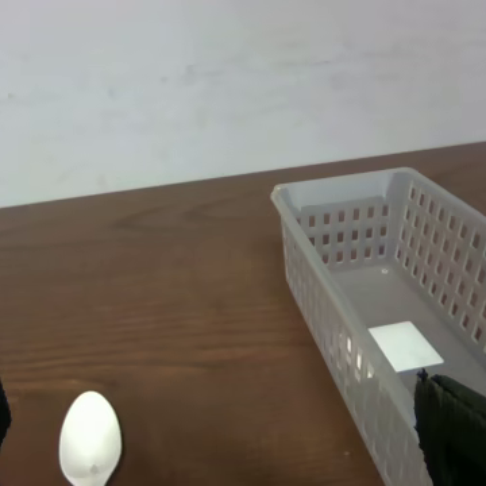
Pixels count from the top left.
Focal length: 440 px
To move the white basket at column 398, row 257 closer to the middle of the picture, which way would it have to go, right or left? left
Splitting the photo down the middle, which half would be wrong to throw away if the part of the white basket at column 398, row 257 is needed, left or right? right
